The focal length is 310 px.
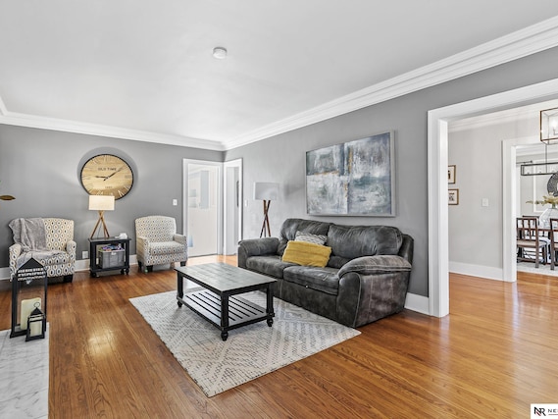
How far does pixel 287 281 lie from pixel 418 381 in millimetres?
1725

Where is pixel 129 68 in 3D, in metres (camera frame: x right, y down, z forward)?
(-1.49, -1.41, 3.06)

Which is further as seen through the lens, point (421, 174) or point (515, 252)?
point (515, 252)

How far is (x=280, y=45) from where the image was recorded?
2.69 m

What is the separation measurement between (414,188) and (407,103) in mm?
952

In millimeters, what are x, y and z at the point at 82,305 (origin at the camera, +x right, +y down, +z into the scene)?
(-2214, 1086, 3444)

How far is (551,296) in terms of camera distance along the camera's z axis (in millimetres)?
3821

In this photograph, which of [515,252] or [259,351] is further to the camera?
[515,252]

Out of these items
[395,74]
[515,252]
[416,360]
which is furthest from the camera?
[515,252]

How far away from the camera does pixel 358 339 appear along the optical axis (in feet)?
8.64

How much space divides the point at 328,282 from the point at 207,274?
123cm

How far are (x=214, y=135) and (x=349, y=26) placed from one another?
158 inches

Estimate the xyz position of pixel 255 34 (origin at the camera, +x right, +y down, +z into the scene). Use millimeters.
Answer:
(-191, -1422, 2504)

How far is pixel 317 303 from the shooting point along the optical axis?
3.13m

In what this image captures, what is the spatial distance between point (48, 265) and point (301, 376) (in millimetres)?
3960

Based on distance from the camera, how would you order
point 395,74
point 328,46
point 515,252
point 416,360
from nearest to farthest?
point 416,360
point 328,46
point 395,74
point 515,252

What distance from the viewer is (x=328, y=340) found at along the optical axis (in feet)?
8.45

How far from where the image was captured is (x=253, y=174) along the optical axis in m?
5.95

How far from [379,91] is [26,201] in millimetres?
5393

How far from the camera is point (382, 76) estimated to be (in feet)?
11.0

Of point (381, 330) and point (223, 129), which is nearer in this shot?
point (381, 330)

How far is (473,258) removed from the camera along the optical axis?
5.03 m

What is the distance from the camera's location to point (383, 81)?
11.4ft
